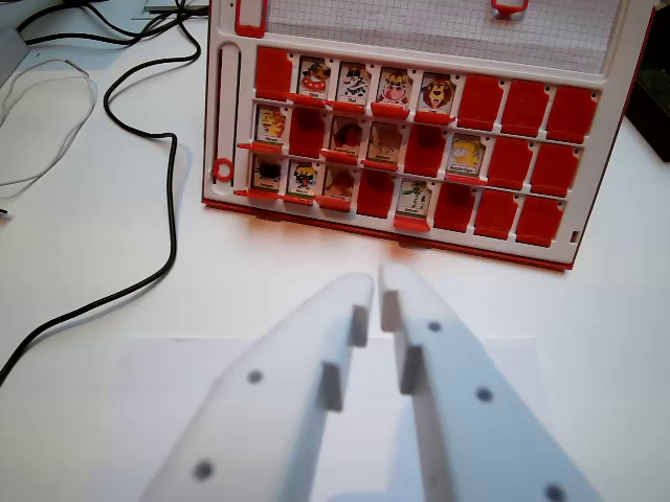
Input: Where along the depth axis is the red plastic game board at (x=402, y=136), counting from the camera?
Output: Looks like 28 cm.
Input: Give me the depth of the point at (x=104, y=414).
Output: Its depth is about 24 cm.
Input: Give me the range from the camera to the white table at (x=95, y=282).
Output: Its depth is about 29 cm.
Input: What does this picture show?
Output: A gripper's two pale fingers reach over a white table toward a red and white game board holding small animal cards, with cables lying to the left.
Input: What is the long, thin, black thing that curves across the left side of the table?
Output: It is a black cable.
